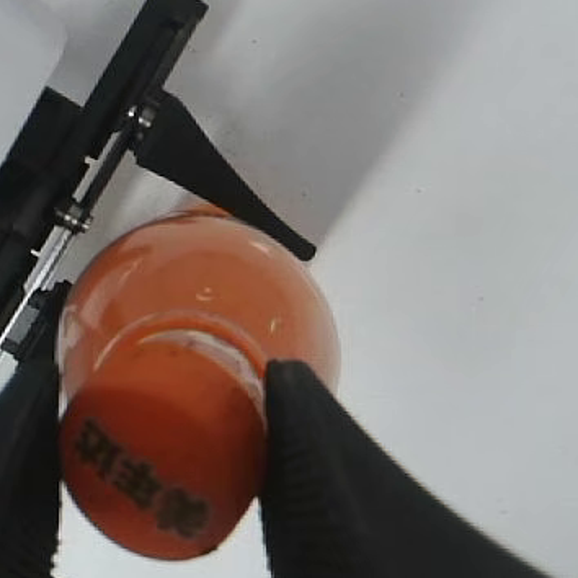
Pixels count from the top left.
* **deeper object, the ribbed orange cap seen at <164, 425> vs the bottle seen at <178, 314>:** the bottle
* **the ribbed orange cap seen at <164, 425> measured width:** 3cm
